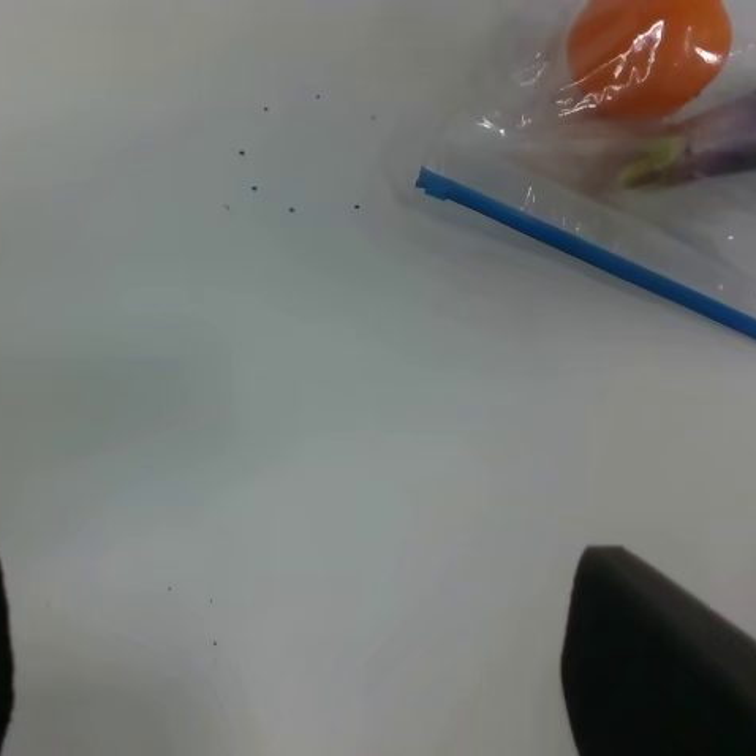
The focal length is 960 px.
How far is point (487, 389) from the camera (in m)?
0.362
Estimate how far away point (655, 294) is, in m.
0.379
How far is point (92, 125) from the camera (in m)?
0.405
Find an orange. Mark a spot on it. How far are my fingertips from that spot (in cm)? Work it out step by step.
Where the fingertips would meet: pixel (289, 619), depth ≈ 12.4 cm
Orange: pixel (642, 54), depth ≈ 37.2 cm
Forward = object depth − fingertip depth = 37.2 − 12.4 = 24.8 cm
Right of the fingertips ≈ 14.2 cm
Down from the fingertips ≈ -15.7 cm
Distance = √(forward² + right² + down²) = √(24.8² + 14.2² + (-15.7)²) = 32.6 cm
